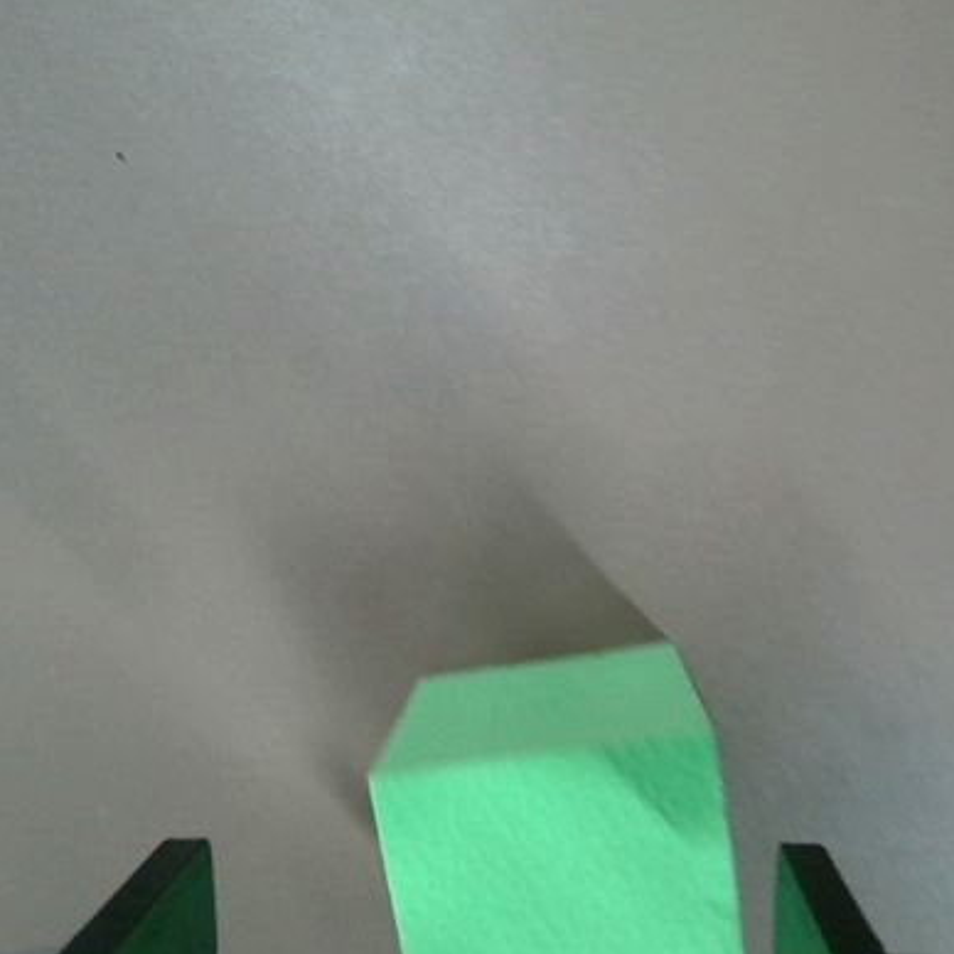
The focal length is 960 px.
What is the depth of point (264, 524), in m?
0.218
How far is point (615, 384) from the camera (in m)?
0.214
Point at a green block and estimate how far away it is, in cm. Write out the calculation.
Location: (549, 802)
Edge pixels: (391, 892), (729, 842)
Apparent size = √((729 − 391)² + (892 − 842)²) = 342 px
Actual size ≈ 5.9 cm
Depth = focal length × actual size ÷ apparent size = 960 × 5.9 ÷ 342 = 16.6 cm
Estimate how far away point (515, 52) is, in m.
0.204
